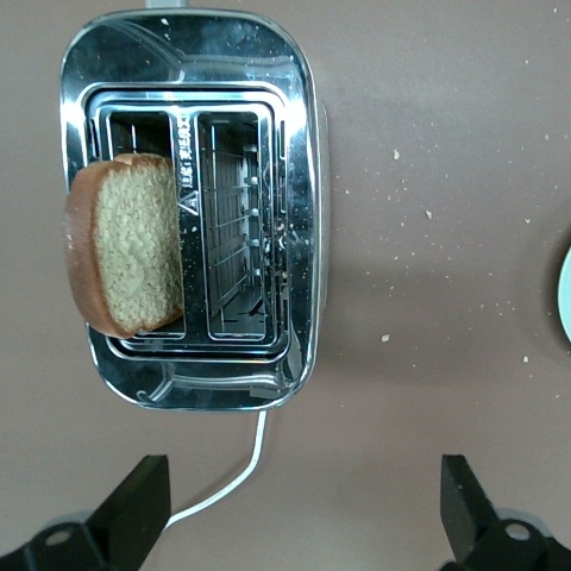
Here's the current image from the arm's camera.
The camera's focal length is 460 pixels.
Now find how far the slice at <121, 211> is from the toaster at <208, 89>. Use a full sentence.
The Euclidean distance from the toaster at <208, 89> to the slice at <121, 211> measures 8.3 centimetres.
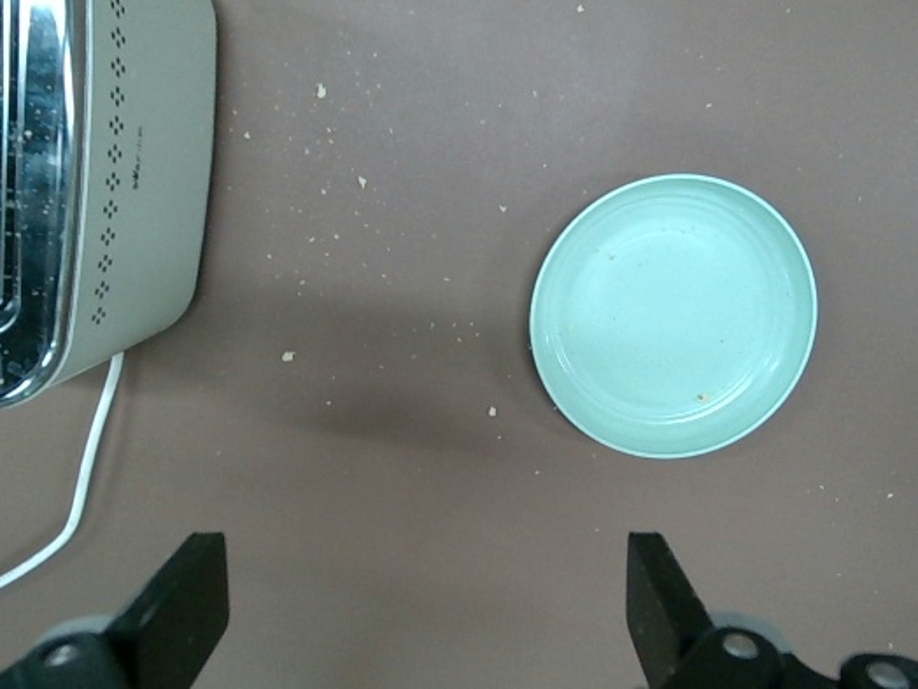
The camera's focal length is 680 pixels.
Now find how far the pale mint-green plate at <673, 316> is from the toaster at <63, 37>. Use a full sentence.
The Euclidean distance from the toaster at <63, 37> to the pale mint-green plate at <673, 316> measures 39.3 centimetres.
